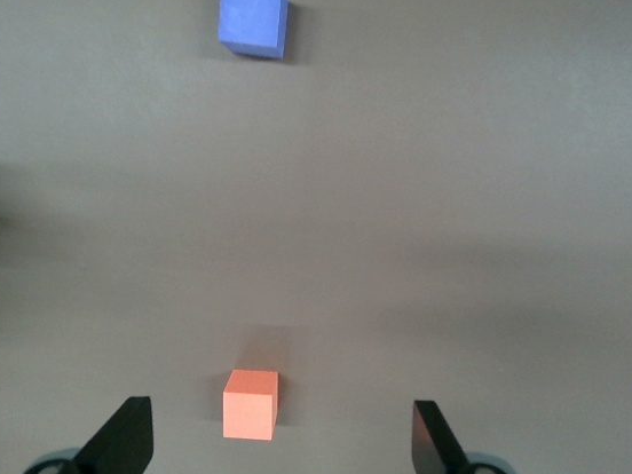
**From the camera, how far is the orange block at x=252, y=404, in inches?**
20.9 inches.

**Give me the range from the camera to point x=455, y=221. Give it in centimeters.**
53.5 centimeters.

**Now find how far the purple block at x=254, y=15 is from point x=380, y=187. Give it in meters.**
0.229 meters.

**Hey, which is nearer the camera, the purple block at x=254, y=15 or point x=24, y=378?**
The purple block at x=254, y=15.

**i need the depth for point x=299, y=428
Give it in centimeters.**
60.1 centimeters.

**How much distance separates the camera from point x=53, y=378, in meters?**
0.593 meters.

